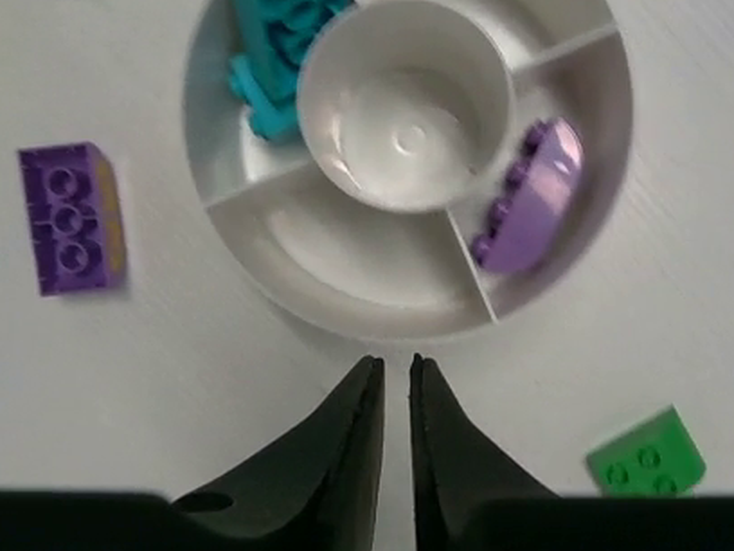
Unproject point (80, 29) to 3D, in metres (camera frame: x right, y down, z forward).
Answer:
(-0.127, -0.109, 0.327)

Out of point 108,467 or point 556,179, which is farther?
point 108,467

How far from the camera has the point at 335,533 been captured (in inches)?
2.54

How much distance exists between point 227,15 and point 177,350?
6.28 inches

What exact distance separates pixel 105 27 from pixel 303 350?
16.9 centimetres

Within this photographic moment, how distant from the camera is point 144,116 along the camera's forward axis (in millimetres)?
328

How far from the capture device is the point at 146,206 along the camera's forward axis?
332 mm

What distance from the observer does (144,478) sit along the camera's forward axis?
343mm

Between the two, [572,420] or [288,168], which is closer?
[288,168]

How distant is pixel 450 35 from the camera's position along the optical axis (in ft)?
0.71

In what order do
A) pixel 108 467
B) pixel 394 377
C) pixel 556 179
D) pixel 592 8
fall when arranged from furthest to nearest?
pixel 108 467 > pixel 556 179 > pixel 592 8 > pixel 394 377

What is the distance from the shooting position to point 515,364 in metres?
0.32

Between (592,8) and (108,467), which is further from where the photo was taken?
(108,467)

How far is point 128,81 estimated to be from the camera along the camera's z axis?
32.7 centimetres

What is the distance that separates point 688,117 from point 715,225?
5.1 cm

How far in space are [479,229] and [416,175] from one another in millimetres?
39

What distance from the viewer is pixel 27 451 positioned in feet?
1.14

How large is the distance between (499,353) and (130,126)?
0.20 metres

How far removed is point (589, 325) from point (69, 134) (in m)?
0.25

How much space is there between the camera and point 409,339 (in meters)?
0.23

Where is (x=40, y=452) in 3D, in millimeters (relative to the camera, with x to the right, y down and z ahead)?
(-155, 85, 346)

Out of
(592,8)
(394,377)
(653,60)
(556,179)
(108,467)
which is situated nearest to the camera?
(394,377)

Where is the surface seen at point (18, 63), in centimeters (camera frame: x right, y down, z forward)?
(-15.5, -9.5, 33.1)
